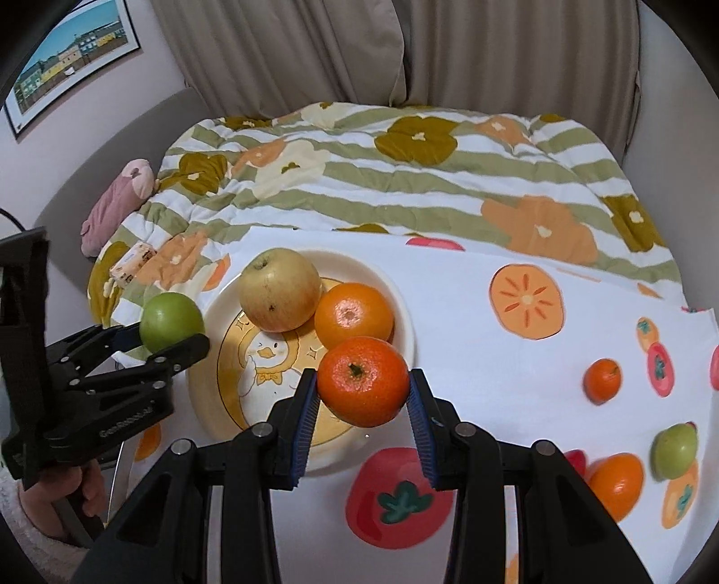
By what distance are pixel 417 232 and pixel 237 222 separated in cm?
48.7

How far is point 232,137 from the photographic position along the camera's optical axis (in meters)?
0.919

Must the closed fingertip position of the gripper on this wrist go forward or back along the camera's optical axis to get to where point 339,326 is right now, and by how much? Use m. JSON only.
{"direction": "forward", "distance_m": 0.061}

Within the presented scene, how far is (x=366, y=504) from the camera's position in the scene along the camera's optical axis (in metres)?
0.163

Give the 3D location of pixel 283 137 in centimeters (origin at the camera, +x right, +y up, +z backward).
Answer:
(-28.3, 63.2, -85.7)

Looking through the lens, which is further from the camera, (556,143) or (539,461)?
(556,143)

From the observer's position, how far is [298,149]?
770 mm

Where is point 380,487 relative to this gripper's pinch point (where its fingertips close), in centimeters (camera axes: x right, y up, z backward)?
(1.4, -9.4, -4.0)

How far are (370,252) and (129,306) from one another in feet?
2.257

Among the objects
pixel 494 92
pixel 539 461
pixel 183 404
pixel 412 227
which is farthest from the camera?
pixel 494 92

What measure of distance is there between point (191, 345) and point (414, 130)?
0.842 metres

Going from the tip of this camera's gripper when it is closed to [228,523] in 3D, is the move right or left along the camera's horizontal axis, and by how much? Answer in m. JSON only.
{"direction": "left", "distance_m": 0.028}

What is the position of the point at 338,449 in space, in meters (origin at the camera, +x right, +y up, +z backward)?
(-0.014, -0.091, -0.161)

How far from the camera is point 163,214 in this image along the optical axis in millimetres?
687

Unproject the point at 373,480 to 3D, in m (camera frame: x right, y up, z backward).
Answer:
(0.010, -0.126, -0.173)

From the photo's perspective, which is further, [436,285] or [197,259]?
[197,259]

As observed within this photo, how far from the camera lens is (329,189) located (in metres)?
0.658

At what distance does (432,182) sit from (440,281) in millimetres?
462

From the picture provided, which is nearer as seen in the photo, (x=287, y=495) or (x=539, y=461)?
(x=539, y=461)

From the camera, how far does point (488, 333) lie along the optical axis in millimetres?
217

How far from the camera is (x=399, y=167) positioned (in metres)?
0.667

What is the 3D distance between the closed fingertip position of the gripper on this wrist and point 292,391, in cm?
10.6

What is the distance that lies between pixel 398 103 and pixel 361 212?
2.149ft

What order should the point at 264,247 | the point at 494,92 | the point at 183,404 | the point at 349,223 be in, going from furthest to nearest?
the point at 494,92, the point at 349,223, the point at 264,247, the point at 183,404

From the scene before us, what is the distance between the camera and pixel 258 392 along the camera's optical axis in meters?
0.217

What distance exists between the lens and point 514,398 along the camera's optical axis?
0.185 meters

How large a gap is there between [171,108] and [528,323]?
5.084 ft
